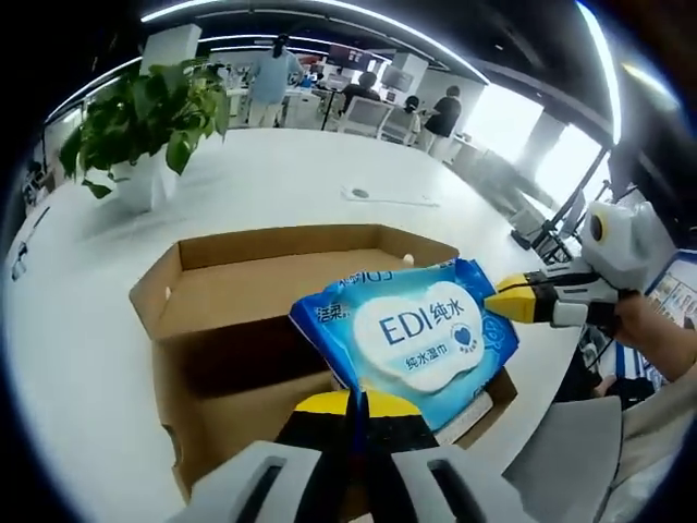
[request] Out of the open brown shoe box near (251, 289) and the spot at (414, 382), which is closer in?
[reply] the spot at (414, 382)
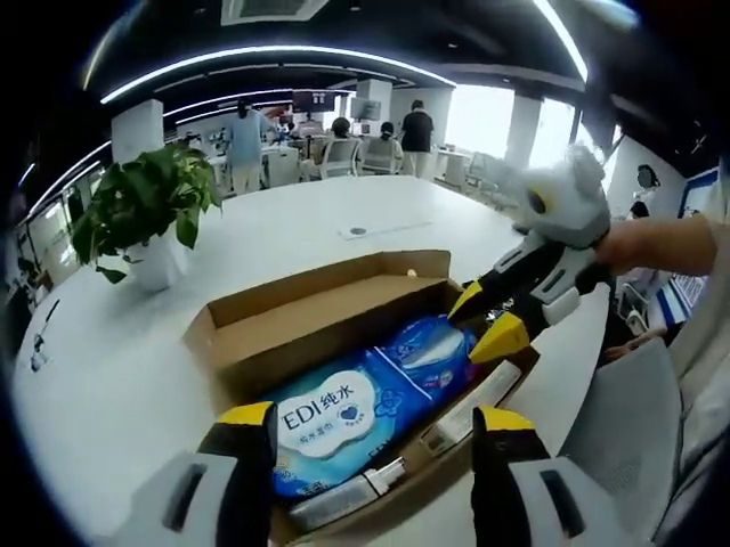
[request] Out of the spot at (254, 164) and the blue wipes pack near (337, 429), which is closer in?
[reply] the blue wipes pack near (337, 429)
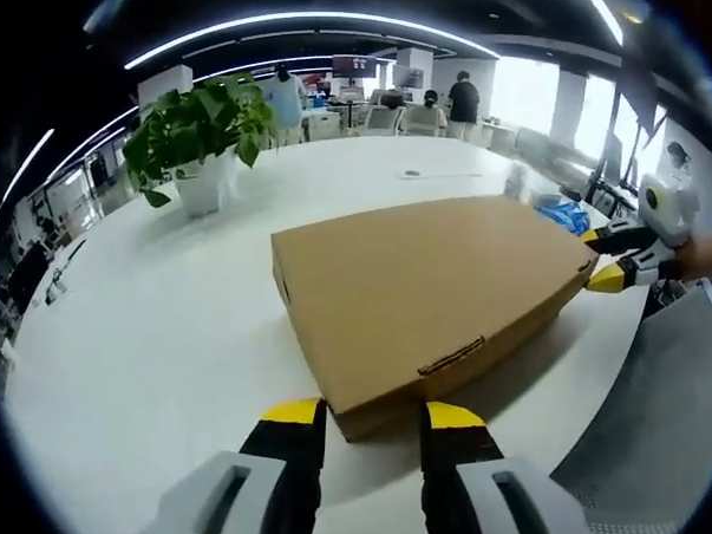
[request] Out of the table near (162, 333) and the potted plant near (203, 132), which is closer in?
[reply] the table
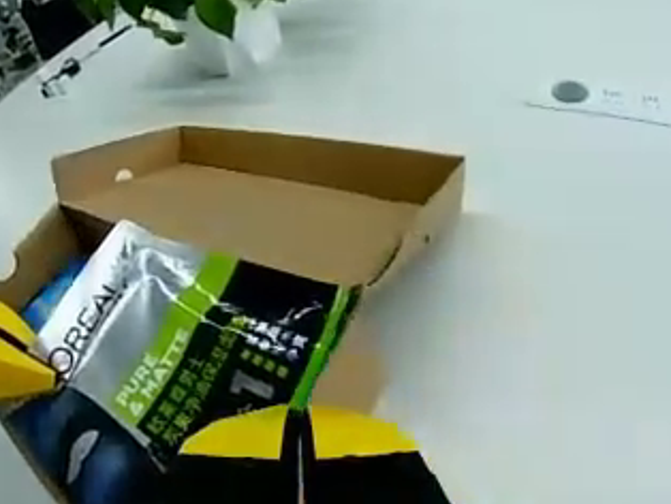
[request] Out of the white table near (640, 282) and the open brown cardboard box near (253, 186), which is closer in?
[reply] the white table
